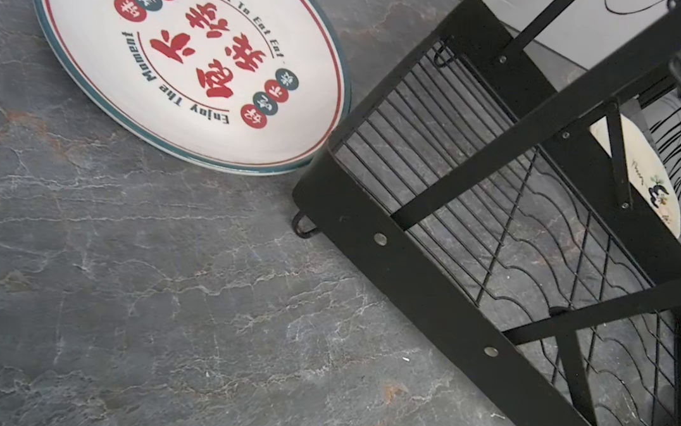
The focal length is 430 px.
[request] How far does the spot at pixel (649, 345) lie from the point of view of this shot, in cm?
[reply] 42.0 centimetres
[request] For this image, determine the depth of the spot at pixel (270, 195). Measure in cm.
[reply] 29.3 centimetres
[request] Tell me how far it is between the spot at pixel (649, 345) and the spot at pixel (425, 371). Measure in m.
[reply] 0.291 metres
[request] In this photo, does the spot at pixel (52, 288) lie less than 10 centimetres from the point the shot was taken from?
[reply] no
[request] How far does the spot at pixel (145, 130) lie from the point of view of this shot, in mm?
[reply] 244 millimetres
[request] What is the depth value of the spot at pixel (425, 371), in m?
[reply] 0.292 metres
